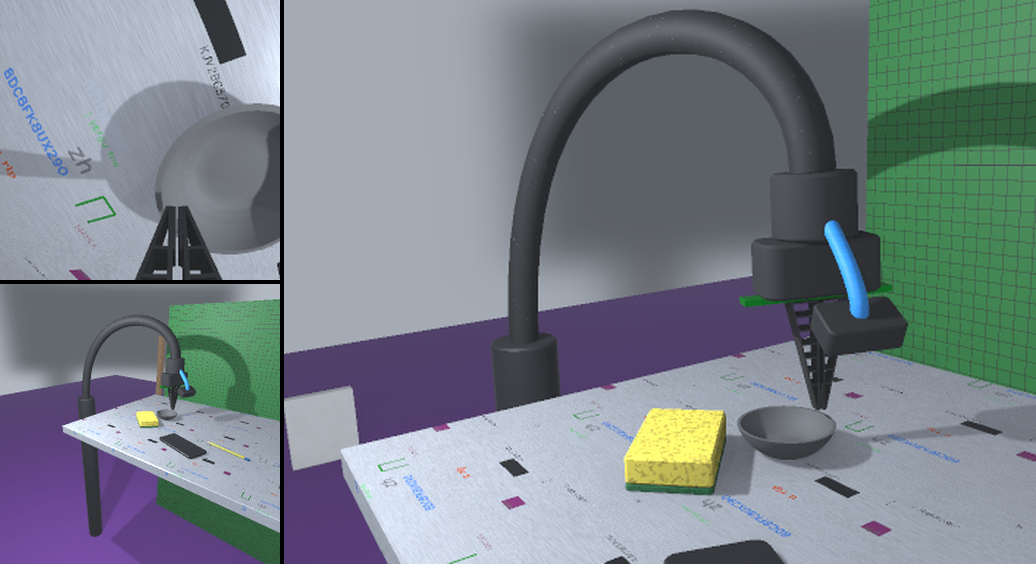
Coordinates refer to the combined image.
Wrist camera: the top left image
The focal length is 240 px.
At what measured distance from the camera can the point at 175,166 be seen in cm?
11.5

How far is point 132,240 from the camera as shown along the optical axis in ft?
0.531

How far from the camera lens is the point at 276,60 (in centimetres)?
10.2

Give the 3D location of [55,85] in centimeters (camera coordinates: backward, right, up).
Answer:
(-12.5, -4.6, 2.9)

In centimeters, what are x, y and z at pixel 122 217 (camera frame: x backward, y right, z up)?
(-15.4, -1.2, -5.0)

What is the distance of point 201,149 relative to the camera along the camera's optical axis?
0.120 meters

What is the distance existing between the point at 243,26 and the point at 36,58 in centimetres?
10.8

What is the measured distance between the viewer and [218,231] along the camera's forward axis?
0.421 feet

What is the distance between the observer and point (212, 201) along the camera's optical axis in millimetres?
133

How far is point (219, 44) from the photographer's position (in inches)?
4.10

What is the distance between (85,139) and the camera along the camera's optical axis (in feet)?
0.443
